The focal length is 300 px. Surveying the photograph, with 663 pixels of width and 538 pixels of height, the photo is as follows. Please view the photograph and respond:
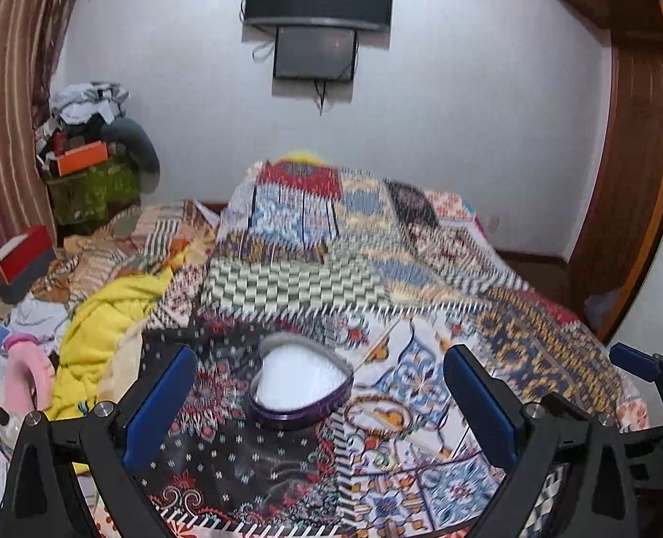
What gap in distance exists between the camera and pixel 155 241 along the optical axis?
0.871 m

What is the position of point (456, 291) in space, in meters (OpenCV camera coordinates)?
(0.208, 0.038, 0.460)

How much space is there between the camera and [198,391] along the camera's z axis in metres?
0.253

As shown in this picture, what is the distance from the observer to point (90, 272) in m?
0.610

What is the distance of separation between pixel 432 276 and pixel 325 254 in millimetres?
218

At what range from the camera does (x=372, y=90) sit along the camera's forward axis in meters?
1.319

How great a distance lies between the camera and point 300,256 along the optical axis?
23.97 inches

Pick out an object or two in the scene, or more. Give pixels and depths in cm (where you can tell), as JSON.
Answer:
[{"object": "yellow blanket", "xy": [111, 319], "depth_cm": 37.0}, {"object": "wooden door", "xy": [626, 169]}, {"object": "heart-shaped purple box", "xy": [300, 386], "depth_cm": 26.2}, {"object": "red box", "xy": [21, 260]}, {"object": "patchwork quilt", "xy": [413, 289], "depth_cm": 42.5}]

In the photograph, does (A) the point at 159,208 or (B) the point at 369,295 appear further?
(A) the point at 159,208

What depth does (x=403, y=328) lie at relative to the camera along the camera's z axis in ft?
1.133

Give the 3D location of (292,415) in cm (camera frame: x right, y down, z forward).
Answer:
(-3.3, 12.6, 23.1)

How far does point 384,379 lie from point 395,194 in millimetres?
663

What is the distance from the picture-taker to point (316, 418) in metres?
0.247

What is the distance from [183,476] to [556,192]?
238.3cm

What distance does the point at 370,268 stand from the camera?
0.475 metres

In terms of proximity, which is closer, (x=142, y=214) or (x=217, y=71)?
(x=142, y=214)

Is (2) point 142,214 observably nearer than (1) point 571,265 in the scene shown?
Yes

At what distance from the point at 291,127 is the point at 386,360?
140.9 centimetres
